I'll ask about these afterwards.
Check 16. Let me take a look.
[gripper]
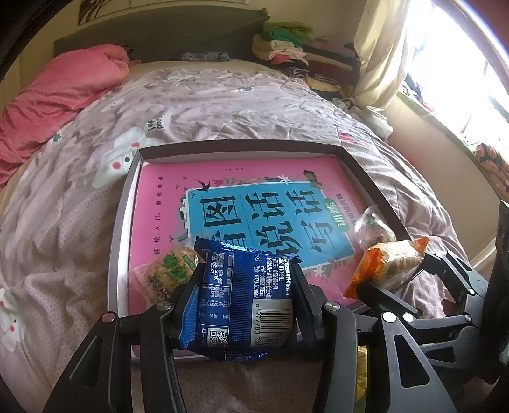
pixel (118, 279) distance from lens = 0.122 m
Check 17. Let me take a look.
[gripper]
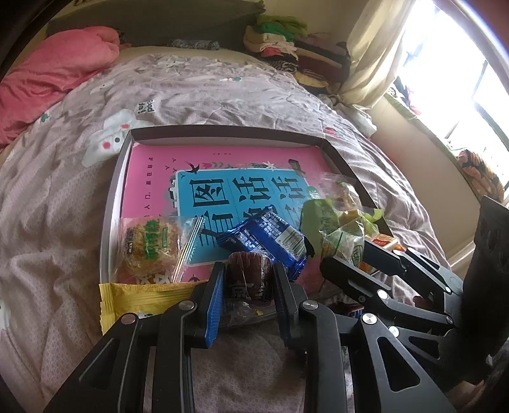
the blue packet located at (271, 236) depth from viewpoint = 0.160 m
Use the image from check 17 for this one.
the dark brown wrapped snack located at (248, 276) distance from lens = 0.108 m
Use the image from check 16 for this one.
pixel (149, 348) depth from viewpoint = 0.050 m
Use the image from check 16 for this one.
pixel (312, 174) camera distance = 0.262 m
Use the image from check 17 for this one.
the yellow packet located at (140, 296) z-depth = 0.099 m
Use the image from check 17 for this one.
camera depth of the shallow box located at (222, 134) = 0.246 m
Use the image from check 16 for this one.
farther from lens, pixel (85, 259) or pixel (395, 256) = Pixel (85, 259)
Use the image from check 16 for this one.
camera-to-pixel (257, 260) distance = 0.104 m
